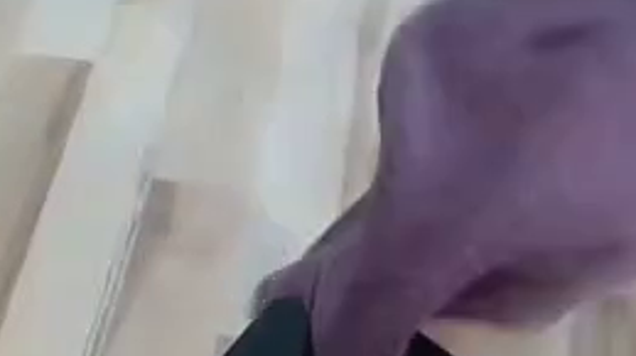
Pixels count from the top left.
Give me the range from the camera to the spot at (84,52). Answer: It's roughly 37.6 cm from the lens.
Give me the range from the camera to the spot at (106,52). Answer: It's roughly 37.5 cm from the lens.
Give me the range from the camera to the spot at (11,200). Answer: It's roughly 33.9 cm from the lens.
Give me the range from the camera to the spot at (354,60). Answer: It's roughly 36.9 cm from the lens.
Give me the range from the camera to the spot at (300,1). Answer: It's roughly 38.7 cm from the lens.
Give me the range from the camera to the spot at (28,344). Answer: It's roughly 30.7 cm from the lens.
